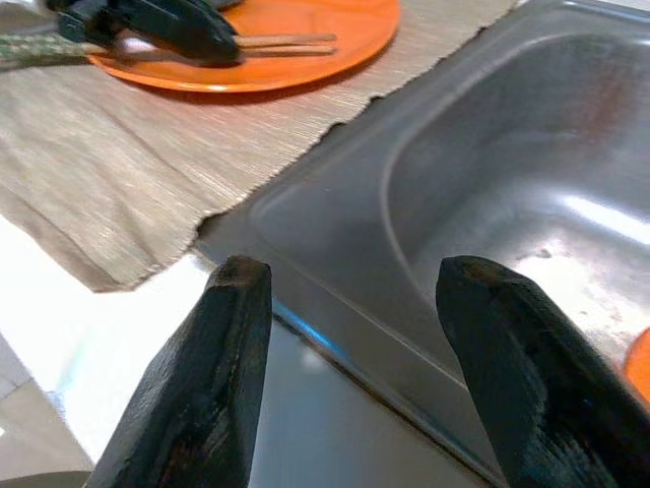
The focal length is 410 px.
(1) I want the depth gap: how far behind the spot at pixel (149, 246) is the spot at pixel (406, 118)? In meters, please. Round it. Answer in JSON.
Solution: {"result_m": 0.07}
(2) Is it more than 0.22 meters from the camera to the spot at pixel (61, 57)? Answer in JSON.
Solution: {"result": true}
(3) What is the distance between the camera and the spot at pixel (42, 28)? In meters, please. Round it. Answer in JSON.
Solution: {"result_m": 0.30}
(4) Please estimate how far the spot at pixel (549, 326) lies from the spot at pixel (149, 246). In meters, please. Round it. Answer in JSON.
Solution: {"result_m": 0.14}
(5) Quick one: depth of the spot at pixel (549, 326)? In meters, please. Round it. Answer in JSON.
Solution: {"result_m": 0.07}
